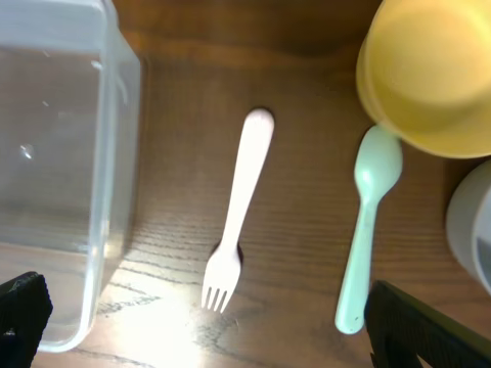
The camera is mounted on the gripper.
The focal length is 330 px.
Up or down in image to aim the gripper at the yellow cup: Up
TCP to the white fork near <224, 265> along tool axis: 130 millimeters
sideways and up-down end effector shift to the container near <8, 73>: Left by 149 millimeters and up by 43 millimeters
the yellow cup side relative to gripper (left/right): Right
fingertip-to-white fork lateral offset: Right by 16 millimeters
